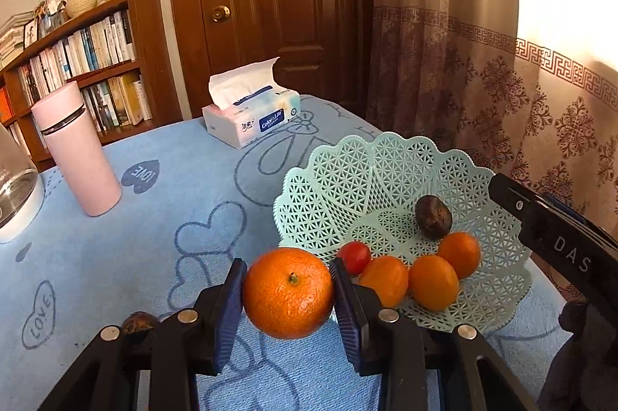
deeper object, the dark brown fruit seen at 434,218 vs the tissue pack seen at 260,113	tissue pack
the tissue pack seen at 260,113 longest dimension (mm)	150
3D dist the dark brown fruit seen at 434,218 to the tissue pack seen at 260,113 (mm)	263
